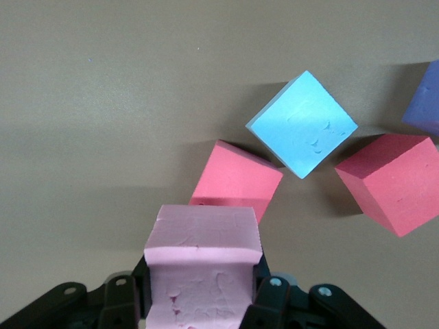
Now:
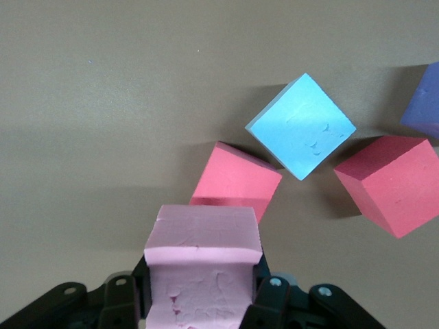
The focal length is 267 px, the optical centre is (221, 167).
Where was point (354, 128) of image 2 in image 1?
[356, 126]
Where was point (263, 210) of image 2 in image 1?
[264, 209]
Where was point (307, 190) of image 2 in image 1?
[308, 188]
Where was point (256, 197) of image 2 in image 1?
[257, 195]
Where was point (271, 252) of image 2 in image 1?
[272, 252]
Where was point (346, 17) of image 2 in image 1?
[347, 14]
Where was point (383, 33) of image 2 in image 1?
[384, 30]
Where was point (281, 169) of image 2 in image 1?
[282, 168]
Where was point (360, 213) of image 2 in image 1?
[361, 212]
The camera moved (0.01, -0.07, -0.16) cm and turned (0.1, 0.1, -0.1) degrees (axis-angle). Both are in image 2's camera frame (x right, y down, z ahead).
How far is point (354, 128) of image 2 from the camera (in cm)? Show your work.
Same point in image 1: (356, 126)
Lens distortion: small
Without the rotation = (356, 126) rotated by (-0.1, -0.1, 0.1) degrees = (355, 127)
Parallax in x = 355 - 354 = 1 px, too small to triangulate
Depth by eye: about 20.7 cm
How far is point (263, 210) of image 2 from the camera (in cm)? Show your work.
Same point in image 1: (264, 209)
Lens distortion: small
Without the rotation = (264, 209) rotated by (-0.1, -0.1, 0.1) degrees = (263, 210)
Parallax in x = 263 - 263 = 0 px, too small to triangulate
Depth by eye: about 21.9 cm
